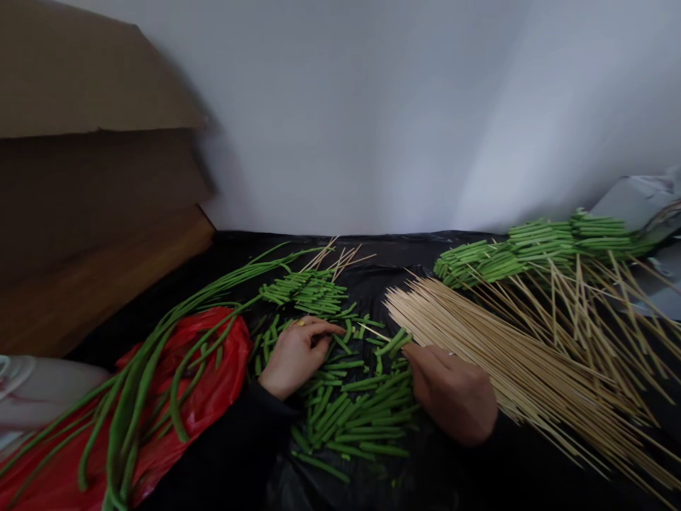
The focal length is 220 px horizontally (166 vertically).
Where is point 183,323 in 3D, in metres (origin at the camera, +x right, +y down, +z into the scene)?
(-0.272, 0.157, 0.390)

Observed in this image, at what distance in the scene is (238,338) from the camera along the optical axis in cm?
32.6

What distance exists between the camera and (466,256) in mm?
398

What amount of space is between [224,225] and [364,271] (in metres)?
0.441

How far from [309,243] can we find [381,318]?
0.349 metres

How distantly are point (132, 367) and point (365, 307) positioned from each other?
35.6cm

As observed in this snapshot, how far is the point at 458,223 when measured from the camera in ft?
1.839

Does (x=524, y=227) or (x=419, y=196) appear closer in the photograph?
(x=524, y=227)

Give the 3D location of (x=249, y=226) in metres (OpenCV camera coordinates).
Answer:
(-0.254, -0.106, 0.634)

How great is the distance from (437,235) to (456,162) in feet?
0.760

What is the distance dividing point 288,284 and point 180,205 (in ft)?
1.180

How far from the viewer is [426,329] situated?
0.353 m

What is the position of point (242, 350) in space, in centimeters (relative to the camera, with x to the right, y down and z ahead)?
(-13.8, 17.8, 31.4)

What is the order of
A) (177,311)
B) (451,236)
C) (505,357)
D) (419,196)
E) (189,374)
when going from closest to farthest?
(505,357)
(189,374)
(177,311)
(419,196)
(451,236)

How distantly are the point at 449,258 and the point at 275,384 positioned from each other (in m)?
0.371

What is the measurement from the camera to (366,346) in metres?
0.343

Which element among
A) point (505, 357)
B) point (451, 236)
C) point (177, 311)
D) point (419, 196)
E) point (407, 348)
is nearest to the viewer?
point (407, 348)

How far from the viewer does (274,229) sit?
24.83 inches

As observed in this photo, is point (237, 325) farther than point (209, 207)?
No

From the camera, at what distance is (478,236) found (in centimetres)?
57.5

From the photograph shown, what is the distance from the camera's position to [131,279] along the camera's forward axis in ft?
1.394

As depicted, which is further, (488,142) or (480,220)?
(480,220)

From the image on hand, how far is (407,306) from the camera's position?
39.5cm
